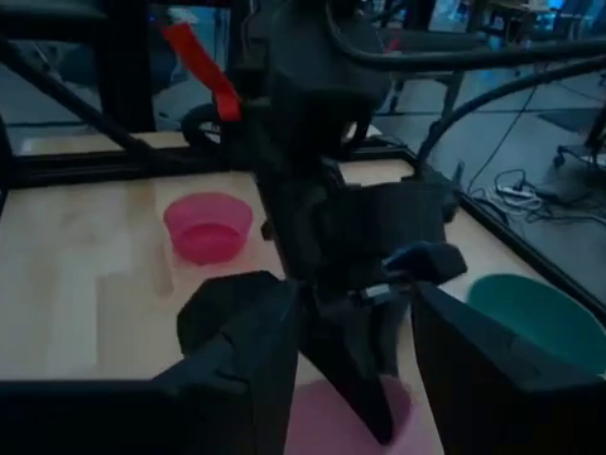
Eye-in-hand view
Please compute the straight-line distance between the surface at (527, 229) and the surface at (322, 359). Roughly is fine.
2396 mm.

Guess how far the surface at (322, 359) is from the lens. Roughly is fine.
234 mm.

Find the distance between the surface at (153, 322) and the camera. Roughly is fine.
462 mm.

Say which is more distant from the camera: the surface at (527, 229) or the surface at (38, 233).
The surface at (527, 229).

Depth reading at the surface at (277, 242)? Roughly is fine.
262 mm.

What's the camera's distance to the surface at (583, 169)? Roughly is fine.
2962 mm.

